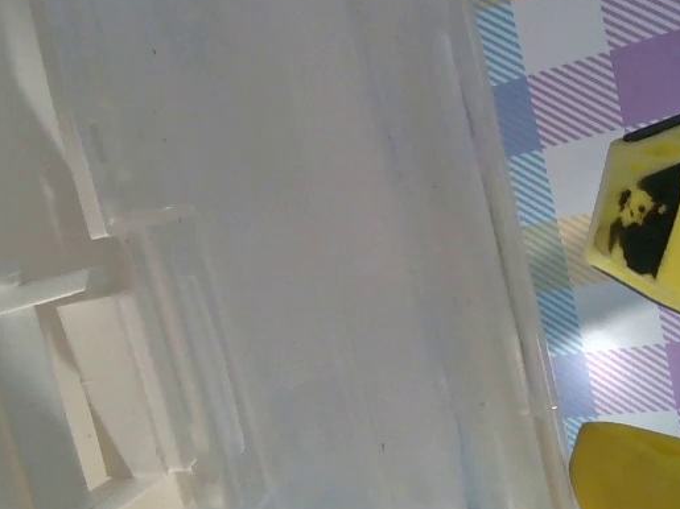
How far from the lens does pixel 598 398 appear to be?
2.251 ft

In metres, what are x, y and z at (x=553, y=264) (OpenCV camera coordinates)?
(0.268, 0.012, 0.667)

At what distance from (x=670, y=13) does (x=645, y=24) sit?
0.079ft

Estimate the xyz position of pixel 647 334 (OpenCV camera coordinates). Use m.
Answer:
(0.376, 0.098, 0.654)

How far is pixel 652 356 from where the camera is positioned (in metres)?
0.657

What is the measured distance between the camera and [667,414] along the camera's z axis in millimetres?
666

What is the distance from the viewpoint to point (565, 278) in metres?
0.667

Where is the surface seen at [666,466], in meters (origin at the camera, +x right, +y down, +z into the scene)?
(0.046, 0.030, 0.075)

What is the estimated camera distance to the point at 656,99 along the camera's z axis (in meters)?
0.601

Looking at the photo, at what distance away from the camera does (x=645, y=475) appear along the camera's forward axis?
0.077 m

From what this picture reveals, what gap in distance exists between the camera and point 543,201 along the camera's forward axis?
2.150 ft

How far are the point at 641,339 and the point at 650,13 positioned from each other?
14.84 inches

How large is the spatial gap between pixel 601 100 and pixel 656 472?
2.081 ft

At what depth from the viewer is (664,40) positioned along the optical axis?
58.7cm

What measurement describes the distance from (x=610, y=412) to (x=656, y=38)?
451 mm

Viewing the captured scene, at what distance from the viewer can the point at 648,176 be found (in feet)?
0.413
